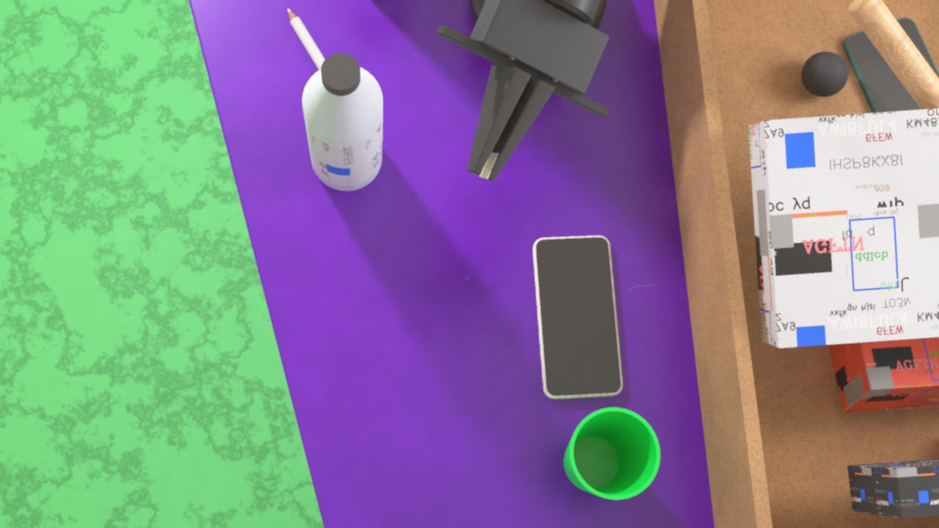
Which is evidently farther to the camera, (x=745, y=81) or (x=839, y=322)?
(x=745, y=81)

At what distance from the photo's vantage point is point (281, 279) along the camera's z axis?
42.36 inches

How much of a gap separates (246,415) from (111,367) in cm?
22.4

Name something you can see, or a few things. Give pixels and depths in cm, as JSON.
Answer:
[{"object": "ball", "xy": [824, 74], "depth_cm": 111.7}, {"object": "phone", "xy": [576, 317], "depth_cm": 108.0}]

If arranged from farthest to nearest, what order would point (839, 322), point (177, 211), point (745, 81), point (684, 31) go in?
point (177, 211) > point (745, 81) > point (684, 31) > point (839, 322)

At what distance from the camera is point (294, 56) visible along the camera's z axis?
1.126m

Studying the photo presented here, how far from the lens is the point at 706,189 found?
102.7 centimetres

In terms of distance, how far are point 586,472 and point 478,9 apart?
0.433 meters

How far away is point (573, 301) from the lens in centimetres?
108.3

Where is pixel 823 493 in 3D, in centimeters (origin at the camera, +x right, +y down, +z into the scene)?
(31.4, 20.4, 106.5)

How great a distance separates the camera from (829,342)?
0.959 metres

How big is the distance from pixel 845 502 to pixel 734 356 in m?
0.203

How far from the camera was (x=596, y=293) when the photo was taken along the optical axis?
108.7 centimetres

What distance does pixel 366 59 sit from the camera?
3.711 ft

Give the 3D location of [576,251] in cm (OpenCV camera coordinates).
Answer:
(9.8, -1.1, 109.4)

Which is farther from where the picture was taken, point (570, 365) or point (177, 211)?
point (177, 211)

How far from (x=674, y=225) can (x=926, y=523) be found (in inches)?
13.59

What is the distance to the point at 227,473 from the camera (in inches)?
73.14
